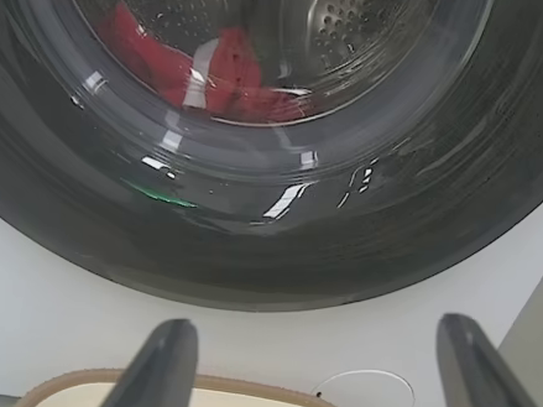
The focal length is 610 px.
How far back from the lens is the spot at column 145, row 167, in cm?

45.2

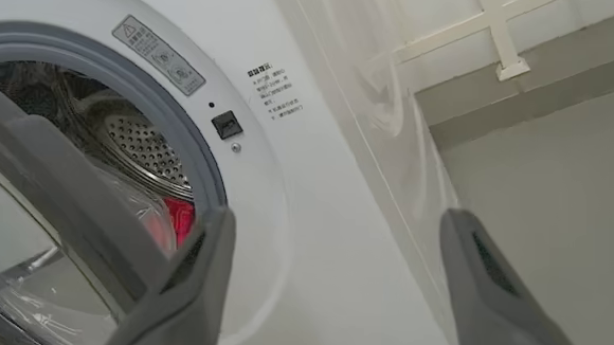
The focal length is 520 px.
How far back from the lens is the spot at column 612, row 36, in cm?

121.5

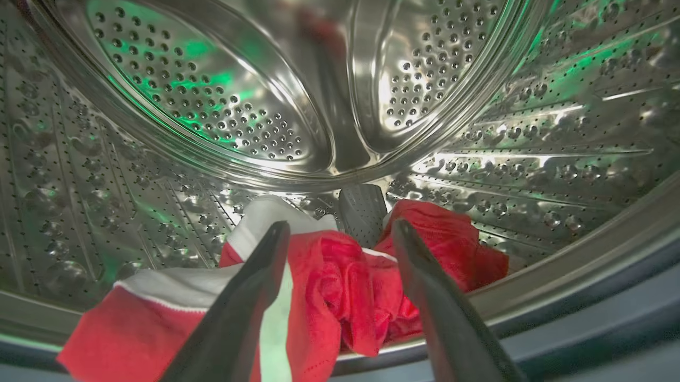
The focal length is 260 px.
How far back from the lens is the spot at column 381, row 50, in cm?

28.5

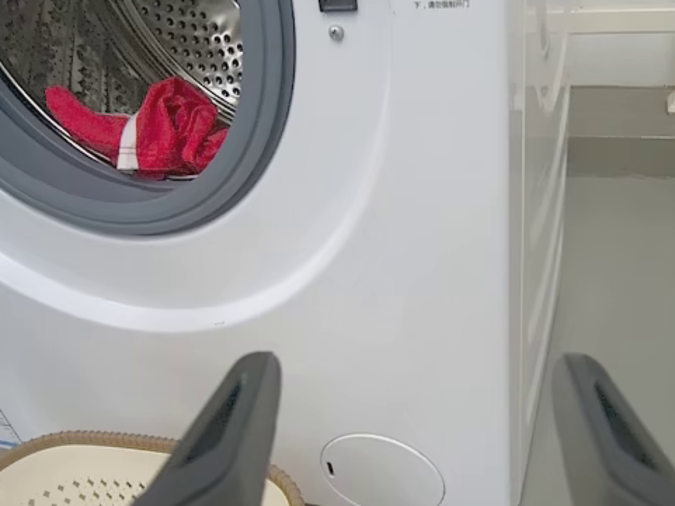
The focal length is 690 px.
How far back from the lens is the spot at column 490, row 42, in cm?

36.7

